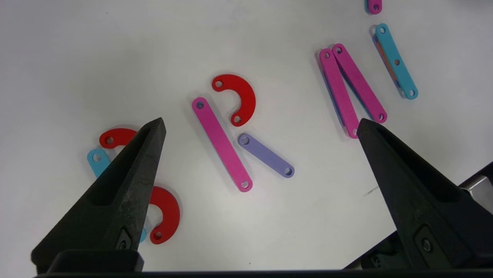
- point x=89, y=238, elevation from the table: 25 cm
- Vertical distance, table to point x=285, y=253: 0 cm
